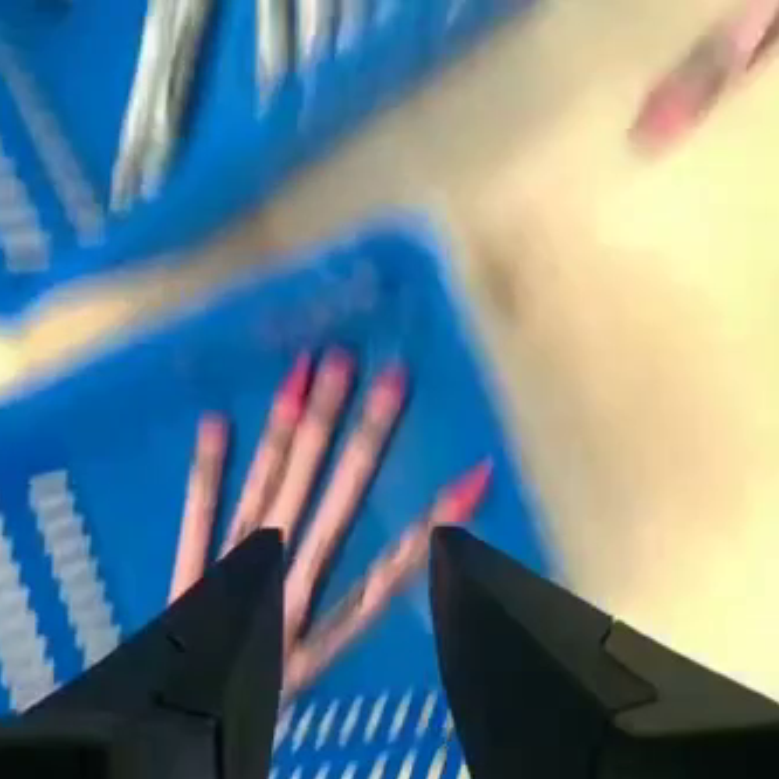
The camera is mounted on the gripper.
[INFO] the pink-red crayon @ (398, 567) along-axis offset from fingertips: 6.8 centimeters
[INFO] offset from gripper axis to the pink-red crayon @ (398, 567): right: 1.5 centimeters, down: 4.4 centimeters
